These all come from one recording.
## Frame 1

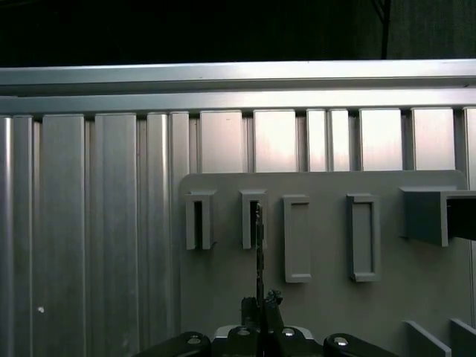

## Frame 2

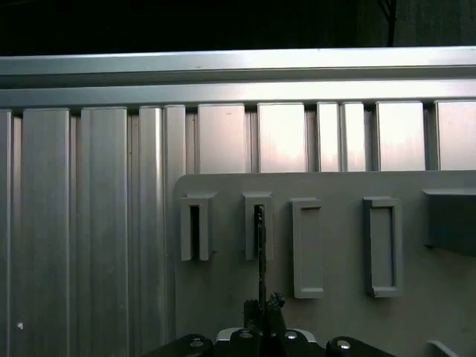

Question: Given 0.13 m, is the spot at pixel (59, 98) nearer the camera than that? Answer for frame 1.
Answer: no

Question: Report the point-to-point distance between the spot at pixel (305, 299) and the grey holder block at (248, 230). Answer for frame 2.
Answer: 0.061 m

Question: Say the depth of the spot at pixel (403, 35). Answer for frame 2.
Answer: The spot at pixel (403, 35) sits about 1.017 m away.

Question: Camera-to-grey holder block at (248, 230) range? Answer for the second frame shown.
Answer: Somewhere near 0.172 m.

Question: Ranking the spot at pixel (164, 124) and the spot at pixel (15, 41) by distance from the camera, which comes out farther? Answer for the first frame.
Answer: The spot at pixel (15, 41), it's more distant.

